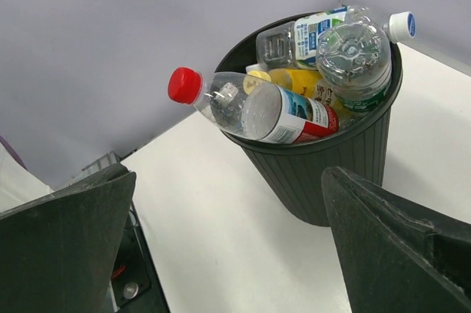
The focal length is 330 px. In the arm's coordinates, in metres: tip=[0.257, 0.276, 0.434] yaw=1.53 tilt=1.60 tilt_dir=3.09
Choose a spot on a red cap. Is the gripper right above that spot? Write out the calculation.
Red cap: at (184, 87)
Spot straight below the gripper: below the image
Offset right in the image: about -0.060 m
Offset up in the image: about 0.132 m
Image right, in the arm's axes = (cos(yaw), sin(yaw)) = (cos(1.53), sin(1.53)) = (0.041, 0.999)
Image up, in the arm's axes = (-sin(yaw), cos(yaw)) = (-0.999, 0.041)
Move = offset right * image right + offset up * image up = -0.060 * (0.041, 0.999) + 0.132 * (-0.999, 0.041) = (-0.134, -0.055) m
Target = tip + move = (0.257, 0.276) + (-0.134, -0.055) = (0.123, 0.221) m
Distance to move = sqrt((-0.134)^2 + (-0.055)^2) = 0.145 m
Lined up (within 0.02 m)? 0.145 >= 0.02, so no
